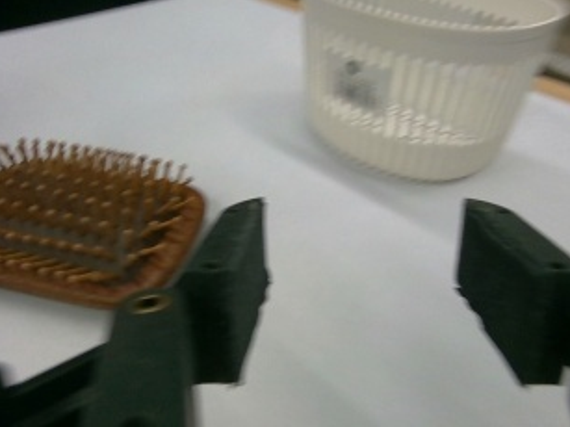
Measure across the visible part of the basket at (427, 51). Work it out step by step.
True size ≈ 13.3 cm
Opposite edges: (309, 80), (530, 80)
Apparent size = 530 − 309 = 221 px
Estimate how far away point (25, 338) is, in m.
0.170
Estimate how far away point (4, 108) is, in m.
0.308
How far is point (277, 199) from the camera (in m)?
0.244
